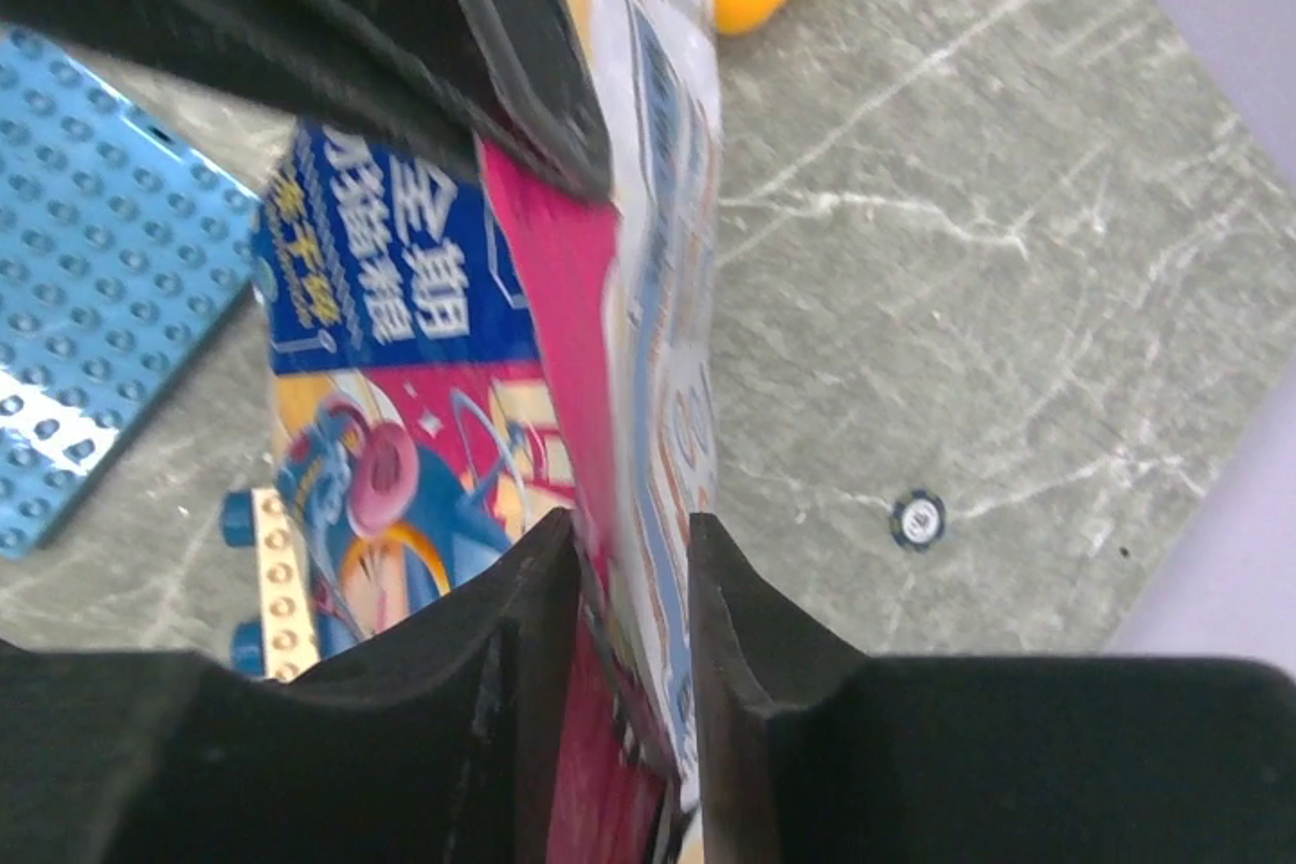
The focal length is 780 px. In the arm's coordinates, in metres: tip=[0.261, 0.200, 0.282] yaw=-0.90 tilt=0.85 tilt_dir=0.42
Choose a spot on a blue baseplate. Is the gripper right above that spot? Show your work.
Blue baseplate: at (65, 224)
Spot straight below the gripper: (509, 434)
Gap right in the picture: about -0.190 m
Gap up in the picture: about 0.095 m
Picture right, in the arm's axes = (cos(yaw), sin(yaw)) = (cos(-0.90), sin(-0.90)) = (0.622, -0.783)
Picture up, in the arm's axes = (-sin(yaw), cos(yaw)) = (0.783, 0.622)
Move = gap right * picture right + gap up * picture up = -0.190 * (0.622, -0.783) + 0.095 * (0.783, 0.622) = (-0.044, 0.208) m
New position = tip + move = (0.261, 0.200) + (-0.044, 0.208) = (0.217, 0.408) m
Distance to move = sqrt((-0.044)^2 + 0.208^2) = 0.213 m
Lined up (within 0.02 m)? 0.213 >= 0.02, so no
